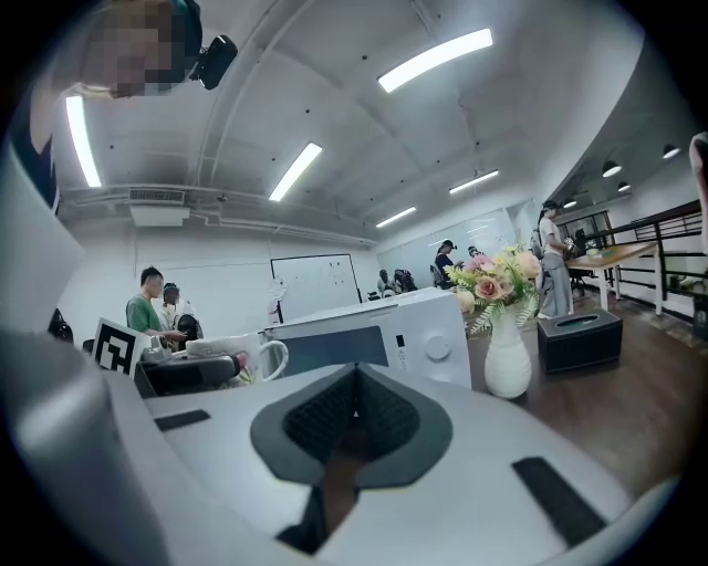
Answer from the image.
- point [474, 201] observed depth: 3.9 m
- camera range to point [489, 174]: 2.7 m
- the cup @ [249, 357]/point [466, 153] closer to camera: The cup @ [249, 357]
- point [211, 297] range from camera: 2.4 m
